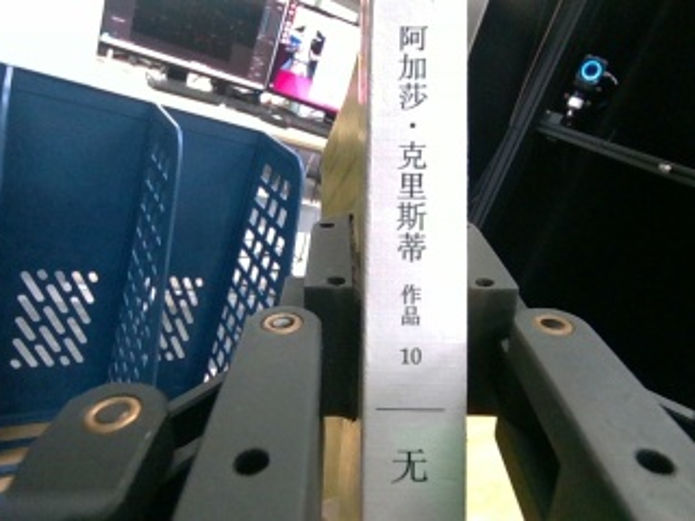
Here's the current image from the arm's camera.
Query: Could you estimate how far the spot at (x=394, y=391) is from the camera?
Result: approx. 7.3 centimetres
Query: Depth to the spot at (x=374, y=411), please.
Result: approx. 7.3 centimetres
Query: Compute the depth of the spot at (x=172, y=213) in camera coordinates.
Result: approx. 27.4 centimetres
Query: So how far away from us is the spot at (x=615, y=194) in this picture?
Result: approx. 135.8 centimetres
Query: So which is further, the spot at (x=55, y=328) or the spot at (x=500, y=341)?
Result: the spot at (x=55, y=328)
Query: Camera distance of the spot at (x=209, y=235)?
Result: approx. 39.2 centimetres
